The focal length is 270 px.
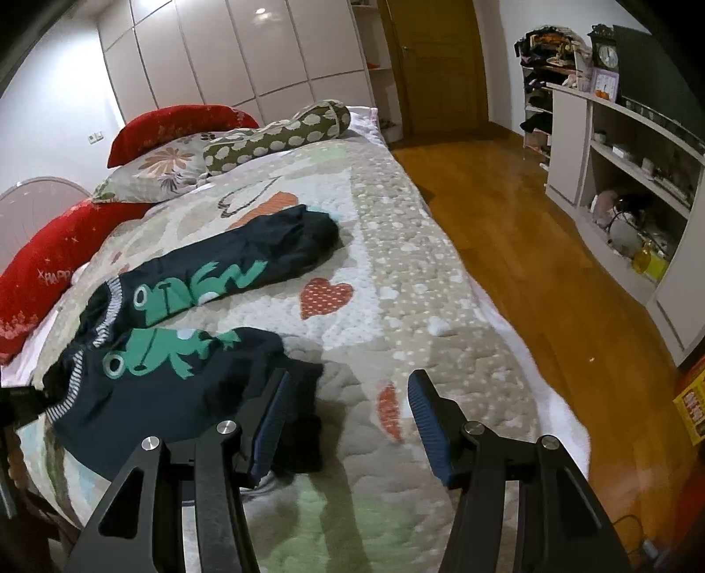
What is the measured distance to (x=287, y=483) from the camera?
4.89 inches

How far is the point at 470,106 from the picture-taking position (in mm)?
2007

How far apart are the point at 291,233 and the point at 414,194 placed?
0.19 m

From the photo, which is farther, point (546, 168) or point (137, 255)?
point (546, 168)

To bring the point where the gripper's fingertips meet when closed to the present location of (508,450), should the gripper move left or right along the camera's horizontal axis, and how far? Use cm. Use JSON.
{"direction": "right", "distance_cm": 4.9}

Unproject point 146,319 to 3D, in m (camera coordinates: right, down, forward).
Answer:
(-0.226, 0.017, 0.244)

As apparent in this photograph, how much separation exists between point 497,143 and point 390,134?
0.99 metres

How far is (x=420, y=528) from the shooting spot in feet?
0.30

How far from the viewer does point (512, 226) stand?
3.422ft

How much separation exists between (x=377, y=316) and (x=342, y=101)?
2086 mm

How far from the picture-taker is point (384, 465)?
0.395 feet

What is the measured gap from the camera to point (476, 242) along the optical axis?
1.01 m

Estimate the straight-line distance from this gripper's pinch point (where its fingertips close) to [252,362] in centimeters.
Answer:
7.0

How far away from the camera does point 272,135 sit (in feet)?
1.89

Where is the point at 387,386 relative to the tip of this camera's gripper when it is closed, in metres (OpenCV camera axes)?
(0.022, 0.013, 0.026)

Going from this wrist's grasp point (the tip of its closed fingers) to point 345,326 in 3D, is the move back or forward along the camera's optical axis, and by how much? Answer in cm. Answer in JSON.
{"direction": "forward", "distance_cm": 6.7}

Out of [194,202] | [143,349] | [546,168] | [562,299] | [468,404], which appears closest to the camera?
[468,404]

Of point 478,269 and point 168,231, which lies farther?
point 478,269

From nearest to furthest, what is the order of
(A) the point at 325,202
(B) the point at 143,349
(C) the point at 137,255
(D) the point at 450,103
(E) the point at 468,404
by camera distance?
(E) the point at 468,404 → (B) the point at 143,349 → (A) the point at 325,202 → (C) the point at 137,255 → (D) the point at 450,103

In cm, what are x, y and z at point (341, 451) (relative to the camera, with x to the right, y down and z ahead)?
(-0.4, 8.0, 13.2)

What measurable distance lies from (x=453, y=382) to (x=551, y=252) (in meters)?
1.11

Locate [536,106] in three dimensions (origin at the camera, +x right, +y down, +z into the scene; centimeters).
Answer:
(126.6, -132.0, 110.8)

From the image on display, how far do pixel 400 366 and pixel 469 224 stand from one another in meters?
1.14

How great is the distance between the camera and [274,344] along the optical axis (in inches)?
6.50

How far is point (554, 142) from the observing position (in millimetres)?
887

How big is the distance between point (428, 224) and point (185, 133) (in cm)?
93.7

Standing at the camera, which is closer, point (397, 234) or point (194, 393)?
point (194, 393)
